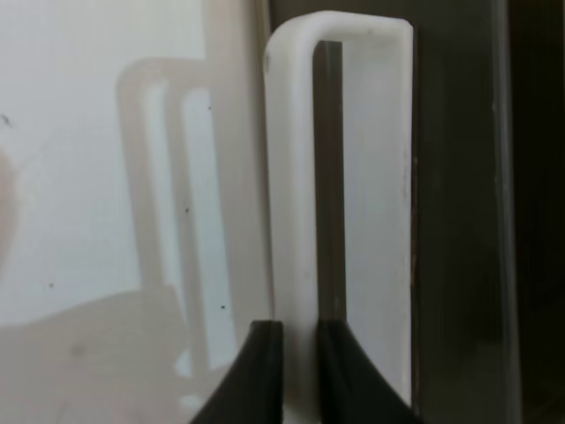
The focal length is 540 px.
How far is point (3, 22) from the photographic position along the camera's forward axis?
125 millimetres

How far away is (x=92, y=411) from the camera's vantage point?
0.147 m

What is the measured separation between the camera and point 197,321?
0.546 feet

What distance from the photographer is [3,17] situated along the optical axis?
125 mm

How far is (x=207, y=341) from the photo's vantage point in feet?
0.555

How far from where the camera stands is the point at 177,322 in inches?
6.38
